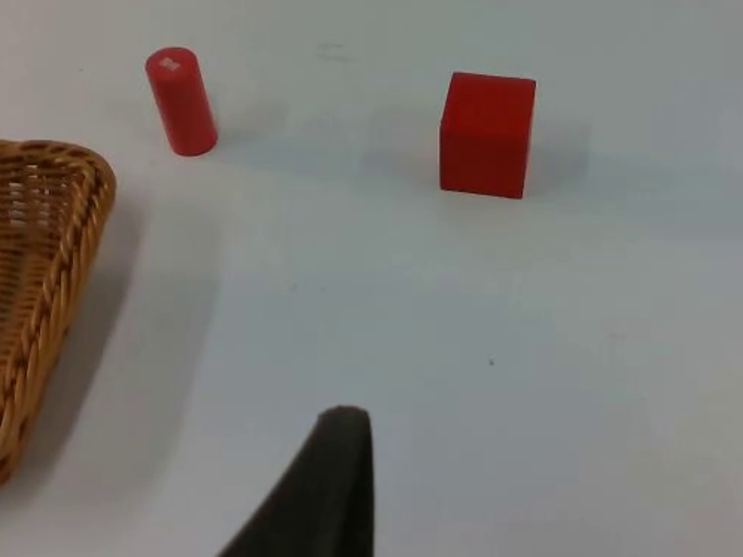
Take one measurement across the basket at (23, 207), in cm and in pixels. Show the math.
Actual size: about 15.5 cm
Edges: (25, 142), (25, 447)
Size in pixels = 447 - 142 = 305 px
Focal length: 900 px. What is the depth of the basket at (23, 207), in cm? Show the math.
Distance from the camera = focal length * actual size / size in pixels = 900 * 15.5 / 305 = 45.7 cm
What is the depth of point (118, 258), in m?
0.496
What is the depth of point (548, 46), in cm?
60.4
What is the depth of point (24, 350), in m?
0.386
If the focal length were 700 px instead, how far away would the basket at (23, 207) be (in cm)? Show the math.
Distance from the camera = focal length * actual size / size in pixels = 700 * 15.5 / 305 = 35.6 cm
